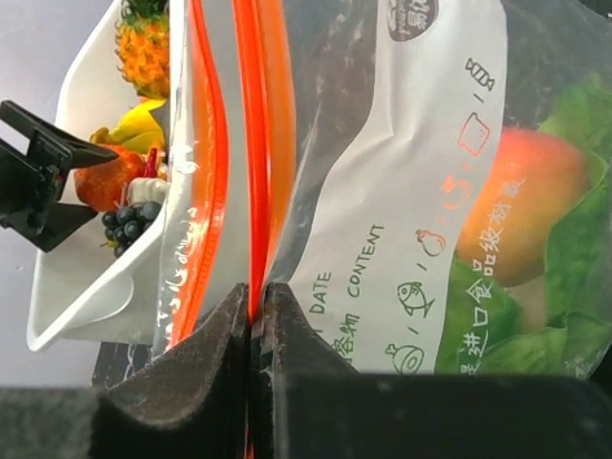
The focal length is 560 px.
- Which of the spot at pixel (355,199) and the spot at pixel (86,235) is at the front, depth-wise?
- The spot at pixel (355,199).
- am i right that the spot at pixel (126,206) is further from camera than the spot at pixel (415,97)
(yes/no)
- Yes.
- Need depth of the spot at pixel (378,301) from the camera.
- 157 millimetres.
